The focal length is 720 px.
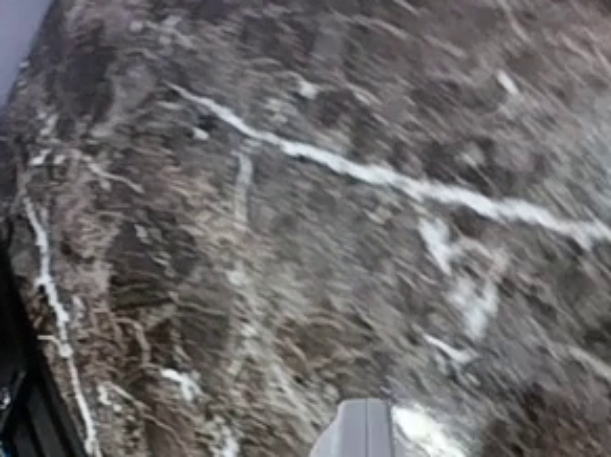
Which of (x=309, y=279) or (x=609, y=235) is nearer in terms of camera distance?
(x=609, y=235)

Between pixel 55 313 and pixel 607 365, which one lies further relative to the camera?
pixel 55 313

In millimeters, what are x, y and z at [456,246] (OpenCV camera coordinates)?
(47, 5, 221)

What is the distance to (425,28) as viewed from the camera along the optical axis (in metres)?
0.25

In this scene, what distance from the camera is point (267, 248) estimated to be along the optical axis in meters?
0.29

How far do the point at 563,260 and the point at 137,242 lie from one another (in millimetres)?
230

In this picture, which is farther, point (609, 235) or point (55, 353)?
point (55, 353)

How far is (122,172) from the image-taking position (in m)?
0.39

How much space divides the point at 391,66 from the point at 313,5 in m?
0.06

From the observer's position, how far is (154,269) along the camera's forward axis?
34.3 centimetres

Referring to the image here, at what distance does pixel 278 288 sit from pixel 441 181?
0.08 meters

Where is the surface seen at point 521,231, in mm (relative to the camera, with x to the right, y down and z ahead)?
(64, 0, 205)

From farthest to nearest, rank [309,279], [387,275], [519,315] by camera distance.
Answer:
1. [309,279]
2. [387,275]
3. [519,315]

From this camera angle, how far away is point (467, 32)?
9.32 inches

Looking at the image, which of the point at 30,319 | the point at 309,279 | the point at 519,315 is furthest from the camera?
the point at 30,319

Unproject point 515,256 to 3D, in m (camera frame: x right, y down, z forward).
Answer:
(0.062, 0.008, 0.205)

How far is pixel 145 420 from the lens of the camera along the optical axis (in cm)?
32.3

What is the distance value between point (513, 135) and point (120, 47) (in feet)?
0.96

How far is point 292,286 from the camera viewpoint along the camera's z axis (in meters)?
0.27

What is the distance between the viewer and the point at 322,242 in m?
0.26

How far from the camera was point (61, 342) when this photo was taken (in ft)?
1.31

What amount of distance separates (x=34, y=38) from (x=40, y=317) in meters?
0.26

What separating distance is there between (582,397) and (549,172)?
0.217 feet
